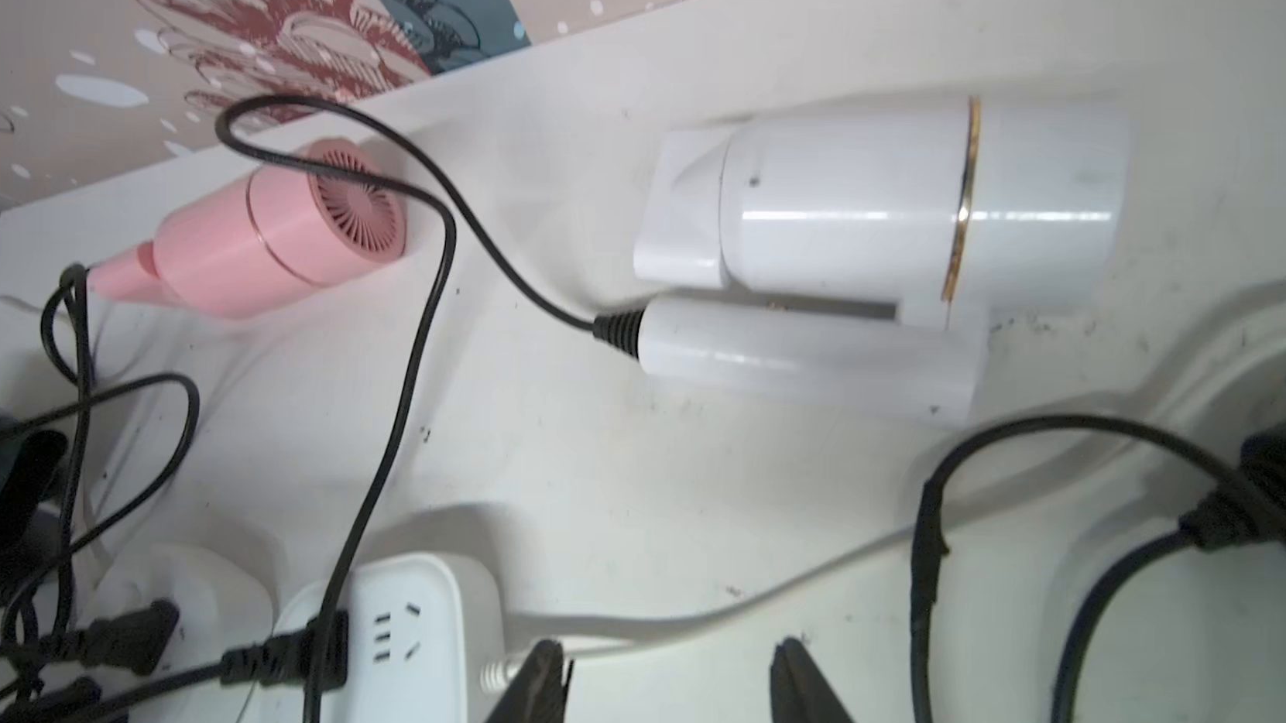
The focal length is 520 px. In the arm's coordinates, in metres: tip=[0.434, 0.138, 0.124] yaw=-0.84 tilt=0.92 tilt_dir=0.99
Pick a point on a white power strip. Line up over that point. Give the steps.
White power strip: pixel (409, 711)
Spot straight below the gripper: (764, 640)
Gap right in the picture ≈ -0.128 m
Gap up in the picture ≈ -0.023 m
Picture right, in the arm's axes = (cos(yaw), sin(yaw)) = (cos(-0.84), sin(-0.84)) = (0.667, -0.745)
Picture up, in the arm's axes = (-sin(yaw), cos(yaw)) = (0.745, 0.667)
Move = gap right * picture right + gap up * picture up = -0.128 * (0.667, -0.745) + (-0.023) * (0.745, 0.667) = (-0.103, 0.080) m
Goal = tip + move = (0.434, 0.138) + (-0.103, 0.080) = (0.331, 0.218) m
Distance to move = sqrt((-0.103)^2 + 0.080^2) = 0.130 m
Lined up before the move (within 0.02 m)? 0.130 >= 0.02, so no
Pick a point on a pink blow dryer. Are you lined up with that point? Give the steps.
Pink blow dryer: pixel (285, 233)
Spot straight below the gripper: (764, 640)
Gap right in the picture ≈ -0.224 m
Gap up in the picture ≈ 0.174 m
Picture right, in the arm's axes = (cos(yaw), sin(yaw)) = (cos(-0.84), sin(-0.84)) = (0.667, -0.745)
Picture up, in the arm's axes = (-sin(yaw), cos(yaw)) = (0.745, 0.667)
Move = gap right * picture right + gap up * picture up = -0.224 * (0.667, -0.745) + 0.174 * (0.745, 0.667) = (-0.020, 0.283) m
Goal = tip + move = (0.434, 0.138) + (-0.020, 0.283) = (0.414, 0.421) m
Distance to move = sqrt((-0.020)^2 + 0.283^2) = 0.284 m
Lined up (within 0.02 m)? 0.284 >= 0.02, so no
